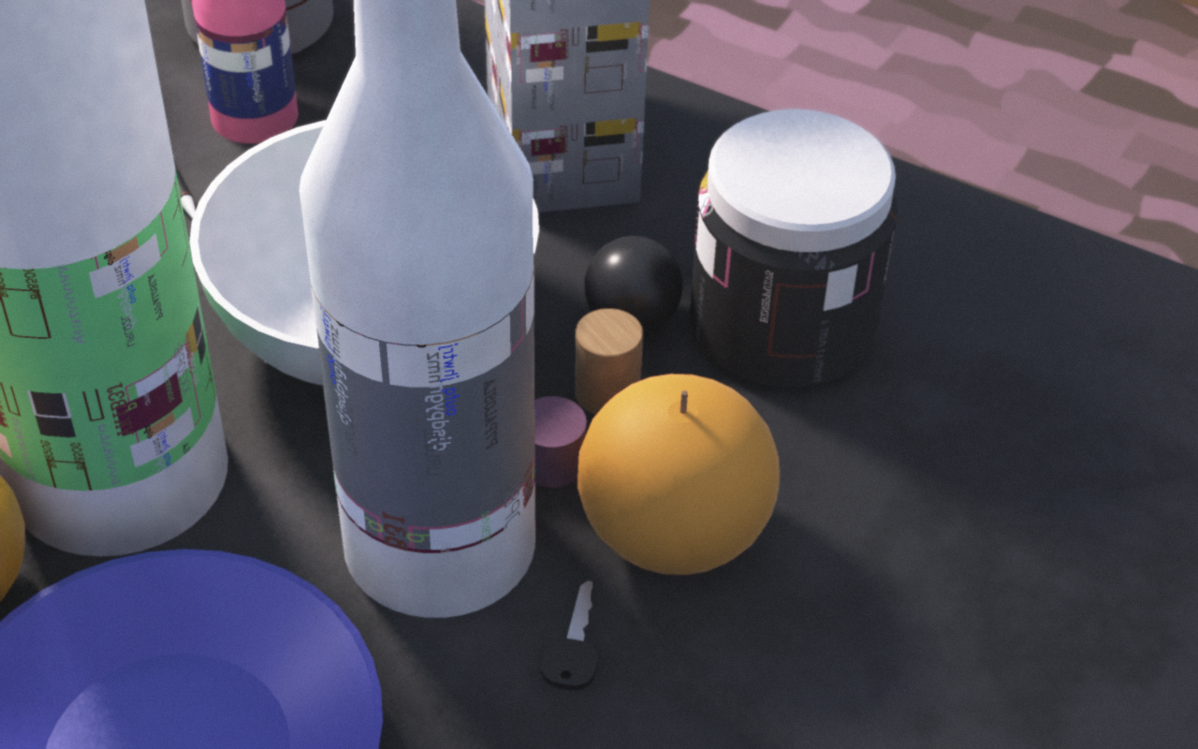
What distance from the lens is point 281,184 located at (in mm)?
852

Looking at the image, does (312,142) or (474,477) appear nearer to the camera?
(474,477)

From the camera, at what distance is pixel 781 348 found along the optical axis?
802 millimetres

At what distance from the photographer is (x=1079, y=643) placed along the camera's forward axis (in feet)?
2.420

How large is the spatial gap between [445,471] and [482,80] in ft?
1.120

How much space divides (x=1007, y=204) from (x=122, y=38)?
457mm

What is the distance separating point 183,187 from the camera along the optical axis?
0.896m

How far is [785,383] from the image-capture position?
0.817 meters

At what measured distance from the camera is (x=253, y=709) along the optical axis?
70.5cm

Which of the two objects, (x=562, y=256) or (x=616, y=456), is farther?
(x=562, y=256)

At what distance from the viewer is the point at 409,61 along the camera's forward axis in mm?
575

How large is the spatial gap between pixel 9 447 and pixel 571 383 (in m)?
0.234

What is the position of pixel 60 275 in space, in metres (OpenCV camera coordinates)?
(-0.181, -0.033, 0.649)

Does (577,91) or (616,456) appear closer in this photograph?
(616,456)

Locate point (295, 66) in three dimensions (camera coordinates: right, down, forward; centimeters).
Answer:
(-15.3, -15.5, 97.2)

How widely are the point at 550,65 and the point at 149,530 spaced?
0.263 metres

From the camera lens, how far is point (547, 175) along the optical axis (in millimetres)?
883
